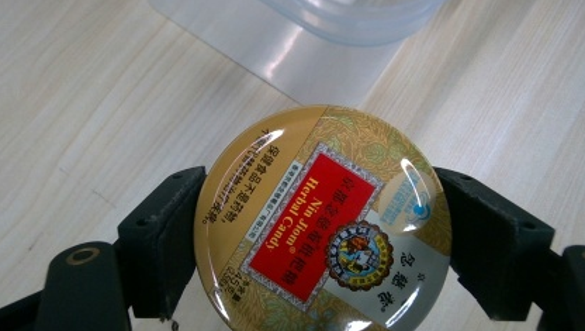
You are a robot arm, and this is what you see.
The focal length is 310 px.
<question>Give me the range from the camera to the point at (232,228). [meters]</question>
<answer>Somewhere near 0.079 m.</answer>
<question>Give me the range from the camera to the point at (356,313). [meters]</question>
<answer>Somewhere near 0.076 m.</answer>
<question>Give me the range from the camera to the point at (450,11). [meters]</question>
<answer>Somewhere near 0.216 m.</answer>
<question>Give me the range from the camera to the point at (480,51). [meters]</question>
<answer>Somewhere near 0.211 m.</answer>
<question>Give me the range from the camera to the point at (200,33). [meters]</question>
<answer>Somewhere near 0.209 m.</answer>
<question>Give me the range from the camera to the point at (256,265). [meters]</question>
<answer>Somewhere near 0.078 m.</answer>
